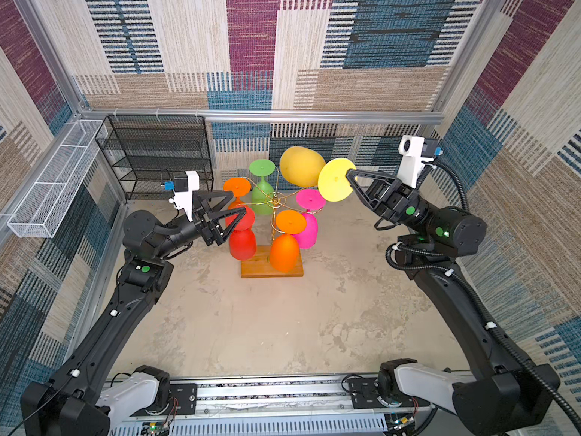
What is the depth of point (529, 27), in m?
0.665
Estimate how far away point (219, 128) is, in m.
1.038
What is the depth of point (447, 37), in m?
0.819
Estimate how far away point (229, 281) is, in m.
0.967
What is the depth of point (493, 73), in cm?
76.5
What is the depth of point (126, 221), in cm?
49.6
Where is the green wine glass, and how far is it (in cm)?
(262, 203), 77.1 cm
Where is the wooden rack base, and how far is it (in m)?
(255, 267), 0.994 m
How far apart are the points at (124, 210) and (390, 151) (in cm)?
112.5
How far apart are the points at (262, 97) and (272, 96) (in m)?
0.034
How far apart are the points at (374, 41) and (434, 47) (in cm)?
18.6
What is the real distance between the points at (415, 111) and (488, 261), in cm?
53.8
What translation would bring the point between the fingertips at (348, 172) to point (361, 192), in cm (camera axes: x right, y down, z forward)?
2.4, 3.5, 0.4
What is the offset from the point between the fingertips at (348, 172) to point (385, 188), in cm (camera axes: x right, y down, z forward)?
6.4, 2.8, 0.1
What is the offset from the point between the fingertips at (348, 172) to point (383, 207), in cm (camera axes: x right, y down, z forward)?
5.6, 6.1, -1.0
